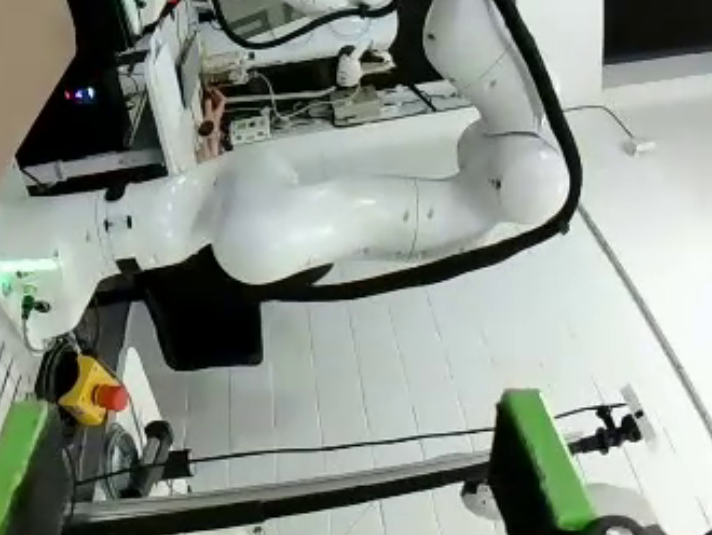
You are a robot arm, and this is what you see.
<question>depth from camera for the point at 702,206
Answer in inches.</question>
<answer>I'd estimate 156.9 in.</answer>
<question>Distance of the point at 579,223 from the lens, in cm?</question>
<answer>About 400.8 cm from the camera.</answer>
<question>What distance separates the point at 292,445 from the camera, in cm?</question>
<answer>I'd estimate 316.9 cm.</answer>
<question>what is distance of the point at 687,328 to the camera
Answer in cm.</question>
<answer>About 333.1 cm.</answer>
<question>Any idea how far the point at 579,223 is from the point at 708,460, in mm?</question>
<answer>Somewhere around 1578 mm.</answer>
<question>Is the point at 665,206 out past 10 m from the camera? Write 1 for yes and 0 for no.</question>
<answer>0</answer>
